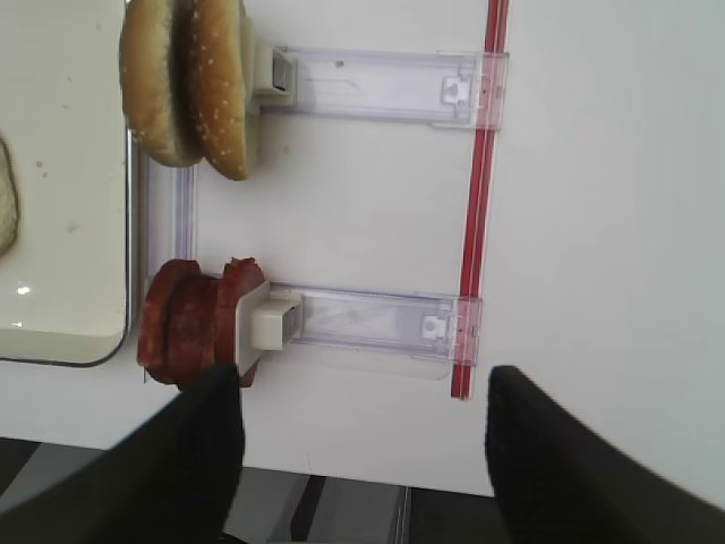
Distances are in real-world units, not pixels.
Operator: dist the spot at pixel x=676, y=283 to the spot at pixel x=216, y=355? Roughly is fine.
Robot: 24 centimetres
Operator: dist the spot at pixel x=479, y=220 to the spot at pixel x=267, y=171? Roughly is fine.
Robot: 12 centimetres
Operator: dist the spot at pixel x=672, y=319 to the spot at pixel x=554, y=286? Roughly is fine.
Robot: 6 centimetres
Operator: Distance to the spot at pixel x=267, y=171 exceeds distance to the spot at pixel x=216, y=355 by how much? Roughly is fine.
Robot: 5 centimetres
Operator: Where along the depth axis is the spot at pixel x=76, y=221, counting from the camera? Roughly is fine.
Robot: 32 centimetres
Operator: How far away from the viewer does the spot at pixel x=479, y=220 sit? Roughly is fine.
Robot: 30 centimetres
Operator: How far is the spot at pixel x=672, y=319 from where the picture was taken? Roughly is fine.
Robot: 30 centimetres
